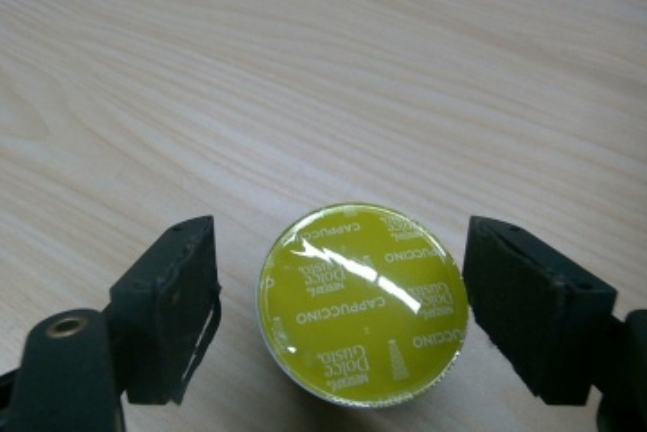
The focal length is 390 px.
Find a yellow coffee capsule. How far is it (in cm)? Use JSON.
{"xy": [363, 303], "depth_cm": 9.4}
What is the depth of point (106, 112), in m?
0.179
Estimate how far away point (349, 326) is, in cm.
9.1
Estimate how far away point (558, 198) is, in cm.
16.1
